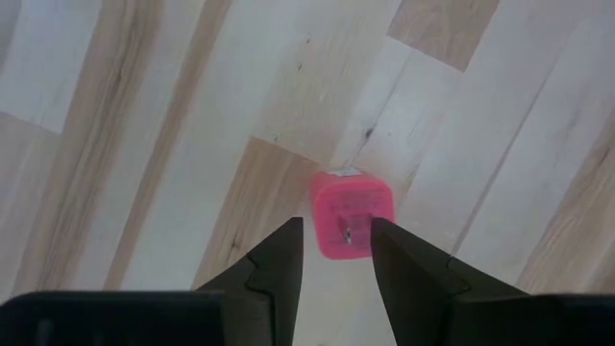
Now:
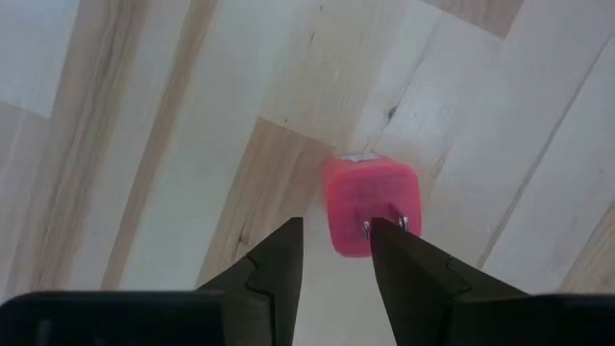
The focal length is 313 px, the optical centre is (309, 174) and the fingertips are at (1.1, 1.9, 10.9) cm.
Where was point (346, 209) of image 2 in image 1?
[332, 217]
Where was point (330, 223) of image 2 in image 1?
[317, 229]
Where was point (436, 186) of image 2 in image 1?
[408, 197]
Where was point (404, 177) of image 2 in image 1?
[378, 190]
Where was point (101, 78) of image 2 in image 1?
[110, 99]
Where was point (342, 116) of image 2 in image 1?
[326, 136]
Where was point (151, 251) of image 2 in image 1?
[152, 253]
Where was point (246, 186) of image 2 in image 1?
[240, 196]
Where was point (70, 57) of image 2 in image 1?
[82, 80]
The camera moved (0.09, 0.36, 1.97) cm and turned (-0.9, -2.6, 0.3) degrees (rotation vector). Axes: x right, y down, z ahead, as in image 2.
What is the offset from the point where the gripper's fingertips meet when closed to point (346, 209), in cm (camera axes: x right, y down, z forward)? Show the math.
Match in image 1: (332, 217)
Lens distortion: small
With the camera's turn undone = (332, 217) rotated by (0.9, 2.6, -0.3) degrees = (346, 212)
Disparity in y = 212 − 209 = 3 px, too small to triangulate
Estimated depth ≈ 11.0 cm
Right of the camera = (x − centre x) × depth / focal length = (346 − 309) × 11.0 / 313 = 1.3 cm
Down from the camera = (y − centre y) × depth / focal length = (209 − 174) × 11.0 / 313 = 1.2 cm
From the fingertips = (right, down, depth) − fingertips = (1.3, 1.2, 11.0) − (1.1, 1.9, 10.9) = (0.2, -0.7, 0.1) cm
Would closing now pinch that exact spot? yes
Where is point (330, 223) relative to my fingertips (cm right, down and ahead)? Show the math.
Match in image 1: (317, 229)
Lens distortion: small
With the camera's turn undone = (317, 229) rotated by (0.9, 2.6, -0.3) degrees = (331, 224)
Disparity in x = 331 − 330 = 1 px, too small to triangulate
Estimated depth ≈ 11.3 cm
Right of the camera = (x − centre x) × depth / focal length = (330 − 309) × 11.3 / 313 = 0.8 cm
Down from the camera = (y − centre y) × depth / focal length = (223 − 174) × 11.3 / 313 = 1.8 cm
From the fingertips = (right, down, depth) − fingertips = (0.8, 1.8, 11.3) − (1.1, 1.9, 10.9) = (-0.3, -0.1, 0.4) cm
Would closing now pinch that exact spot? yes
